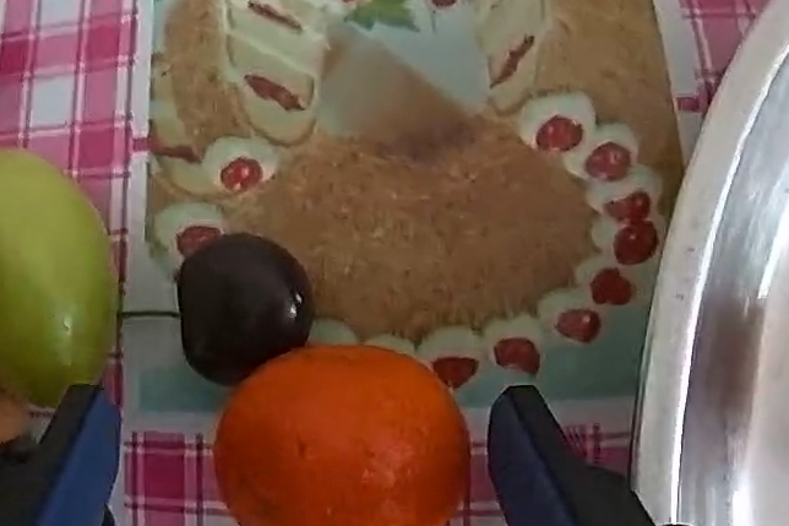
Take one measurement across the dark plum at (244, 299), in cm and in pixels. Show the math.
Real span: about 2.6 cm
Endpoints: (180, 338), (302, 265)
Apparent span = sqrt((302 - 180)^2 + (338 - 265)^2) = 142 px
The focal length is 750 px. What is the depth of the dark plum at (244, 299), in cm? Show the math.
Depth = focal length * real span / apparent span = 750 * 2.6 / 142 = 13.7 cm
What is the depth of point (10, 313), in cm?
12.7
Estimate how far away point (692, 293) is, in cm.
10.1
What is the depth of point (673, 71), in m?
0.14
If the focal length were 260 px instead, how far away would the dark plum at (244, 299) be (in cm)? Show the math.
Depth = focal length * real span / apparent span = 260 * 2.6 / 142 = 4.8 cm
